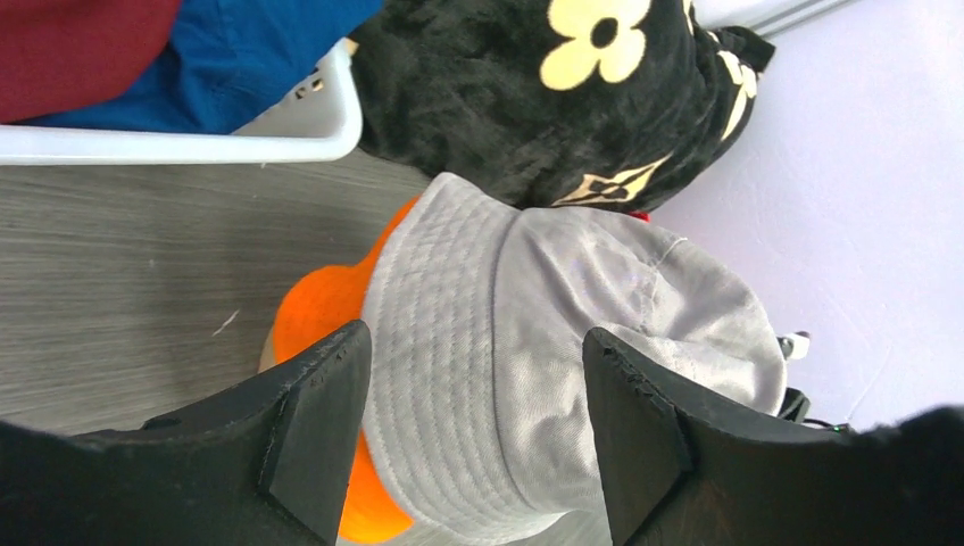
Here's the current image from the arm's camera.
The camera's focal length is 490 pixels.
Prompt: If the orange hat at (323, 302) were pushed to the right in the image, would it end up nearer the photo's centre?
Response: yes

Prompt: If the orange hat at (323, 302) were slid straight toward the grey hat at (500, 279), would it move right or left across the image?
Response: right

